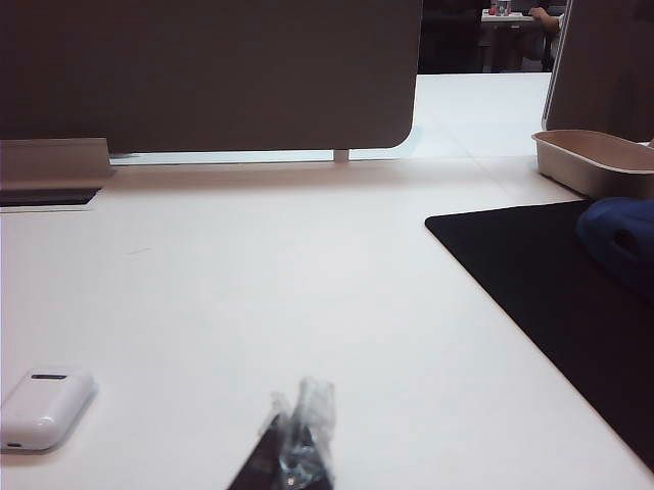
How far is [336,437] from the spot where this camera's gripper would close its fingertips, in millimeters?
193

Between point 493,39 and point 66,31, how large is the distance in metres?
3.451

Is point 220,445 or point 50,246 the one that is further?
point 50,246

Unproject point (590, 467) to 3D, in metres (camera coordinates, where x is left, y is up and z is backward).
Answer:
(-0.141, -0.123, -0.256)

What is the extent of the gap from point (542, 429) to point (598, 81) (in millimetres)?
567

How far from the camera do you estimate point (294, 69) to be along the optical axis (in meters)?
0.618

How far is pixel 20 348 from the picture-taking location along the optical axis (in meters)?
0.340

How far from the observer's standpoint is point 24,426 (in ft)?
0.837

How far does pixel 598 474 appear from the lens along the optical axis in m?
0.251

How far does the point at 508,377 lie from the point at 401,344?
0.247 ft

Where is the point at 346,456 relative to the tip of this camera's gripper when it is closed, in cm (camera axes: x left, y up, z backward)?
(-1.7, -8.3, -16.6)

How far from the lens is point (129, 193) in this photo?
0.596 metres

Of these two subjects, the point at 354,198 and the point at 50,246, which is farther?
the point at 354,198

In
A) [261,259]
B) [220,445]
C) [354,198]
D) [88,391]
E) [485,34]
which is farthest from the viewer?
[485,34]

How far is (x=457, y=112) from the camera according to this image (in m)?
0.975

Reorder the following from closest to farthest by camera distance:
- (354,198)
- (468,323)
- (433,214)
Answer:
1. (468,323)
2. (433,214)
3. (354,198)

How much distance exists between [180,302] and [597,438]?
31.2 centimetres

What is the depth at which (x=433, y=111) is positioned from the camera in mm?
985

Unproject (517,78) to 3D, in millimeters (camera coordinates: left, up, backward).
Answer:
(-529, 474, -1337)

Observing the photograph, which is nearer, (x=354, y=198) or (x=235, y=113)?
(x=354, y=198)

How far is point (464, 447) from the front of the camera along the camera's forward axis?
0.876 feet

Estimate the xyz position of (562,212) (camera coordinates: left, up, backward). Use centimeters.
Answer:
(-26.5, 3.5, -53.8)

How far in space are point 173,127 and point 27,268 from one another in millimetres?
286

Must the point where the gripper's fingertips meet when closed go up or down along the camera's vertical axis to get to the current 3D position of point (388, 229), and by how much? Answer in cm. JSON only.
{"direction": "up", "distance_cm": 5.3}

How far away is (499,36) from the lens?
3.414 meters

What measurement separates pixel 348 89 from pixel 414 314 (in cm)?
37.9

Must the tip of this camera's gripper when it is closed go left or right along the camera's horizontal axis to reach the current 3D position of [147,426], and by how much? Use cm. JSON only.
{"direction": "left", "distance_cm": 10.2}
